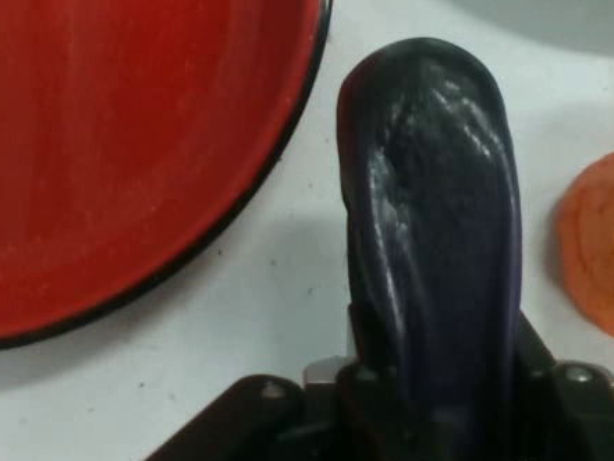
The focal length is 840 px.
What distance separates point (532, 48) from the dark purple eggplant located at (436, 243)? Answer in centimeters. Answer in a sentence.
A string stretched from point (532, 48) to the dark purple eggplant located at (436, 243) would measure 13.8 centimeters.
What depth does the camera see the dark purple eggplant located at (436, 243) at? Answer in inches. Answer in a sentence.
The distance between the lens and the dark purple eggplant located at (436, 243) is 6.3 inches.
